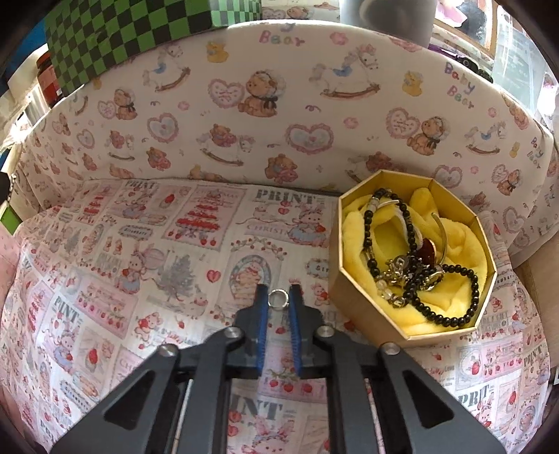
distance from camera to the point at [118, 190]? No need to be exact. -> ~21 cm
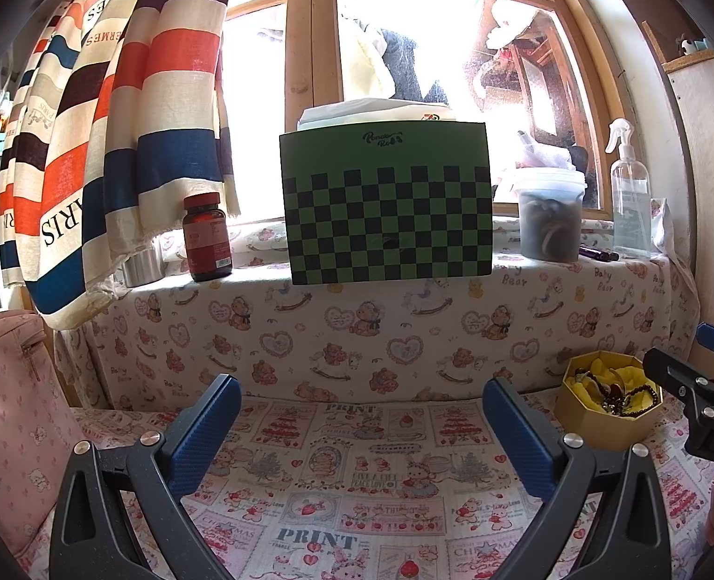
distance from camera to the point at [573, 361]? No need to be exact. -> ~24 cm
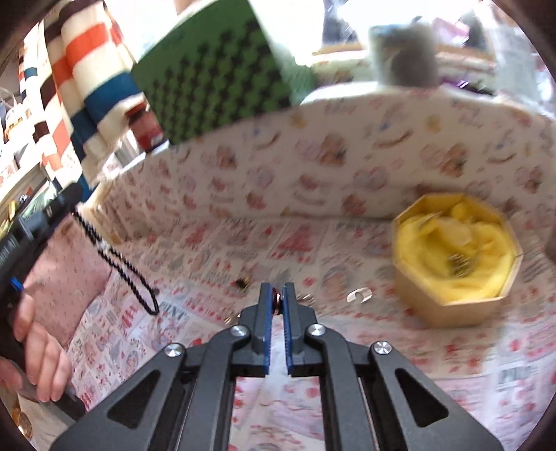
distance from camera to the point at [220, 76]? No need to be exact. -> ~15 cm
